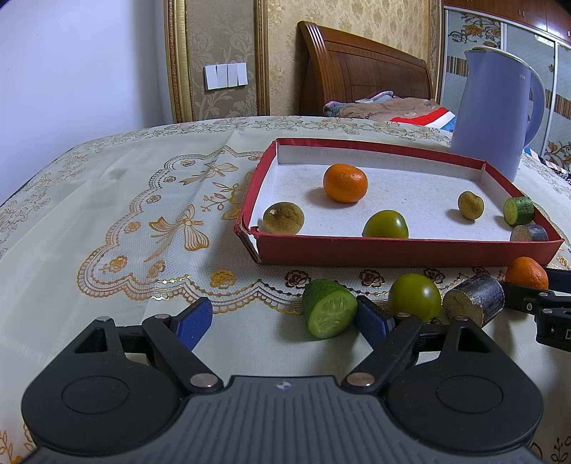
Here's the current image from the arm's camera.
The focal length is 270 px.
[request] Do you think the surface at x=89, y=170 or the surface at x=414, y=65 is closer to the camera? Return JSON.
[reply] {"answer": "surface at x=89, y=170"}
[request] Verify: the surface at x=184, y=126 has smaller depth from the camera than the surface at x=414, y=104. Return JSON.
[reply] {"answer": true}
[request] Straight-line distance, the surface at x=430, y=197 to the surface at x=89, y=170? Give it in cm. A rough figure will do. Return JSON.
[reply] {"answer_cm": 52}
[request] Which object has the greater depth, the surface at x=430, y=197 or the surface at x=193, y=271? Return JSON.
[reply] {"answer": "surface at x=430, y=197"}
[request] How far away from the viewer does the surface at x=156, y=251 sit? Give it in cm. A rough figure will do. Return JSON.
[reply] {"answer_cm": 21}
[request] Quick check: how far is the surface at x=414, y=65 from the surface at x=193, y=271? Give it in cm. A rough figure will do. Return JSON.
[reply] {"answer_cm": 244}
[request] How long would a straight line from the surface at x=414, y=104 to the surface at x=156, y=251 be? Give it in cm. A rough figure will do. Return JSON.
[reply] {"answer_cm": 171}
